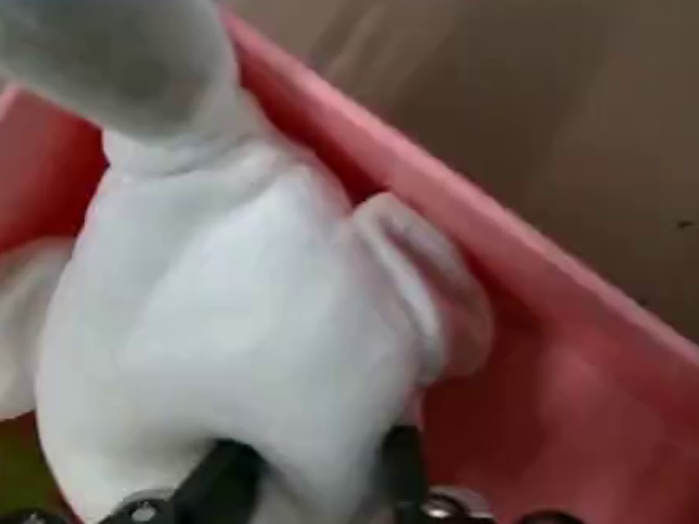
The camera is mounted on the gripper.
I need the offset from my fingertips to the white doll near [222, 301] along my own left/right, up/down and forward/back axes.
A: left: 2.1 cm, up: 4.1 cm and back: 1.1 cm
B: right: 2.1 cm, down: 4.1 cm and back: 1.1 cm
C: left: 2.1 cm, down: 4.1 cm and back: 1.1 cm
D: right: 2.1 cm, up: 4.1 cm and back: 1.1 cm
A
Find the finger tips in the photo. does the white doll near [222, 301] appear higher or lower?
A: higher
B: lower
A
